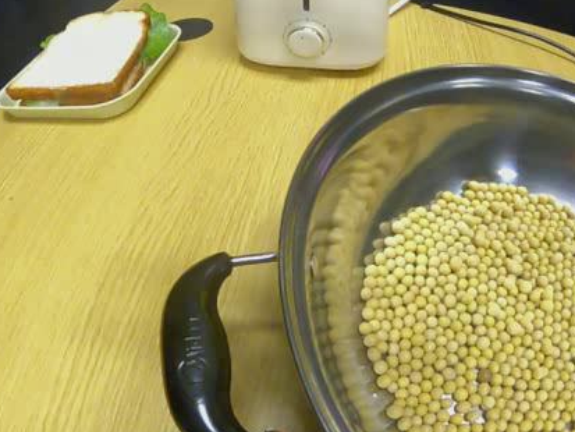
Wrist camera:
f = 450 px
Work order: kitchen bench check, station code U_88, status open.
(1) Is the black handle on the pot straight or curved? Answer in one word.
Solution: Curved
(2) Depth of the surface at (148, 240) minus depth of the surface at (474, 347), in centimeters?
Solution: 4.1 cm.
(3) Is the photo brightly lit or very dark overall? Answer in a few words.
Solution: Brightly lit
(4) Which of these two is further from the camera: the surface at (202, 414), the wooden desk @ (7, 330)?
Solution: The wooden desk @ (7, 330).
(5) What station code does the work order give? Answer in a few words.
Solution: U_88
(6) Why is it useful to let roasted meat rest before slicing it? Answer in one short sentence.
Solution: Resting helps the meat keep its juices when it is cut.
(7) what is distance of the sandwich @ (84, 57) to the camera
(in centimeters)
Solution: 31.2 cm.
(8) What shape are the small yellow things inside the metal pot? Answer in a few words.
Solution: Small and round
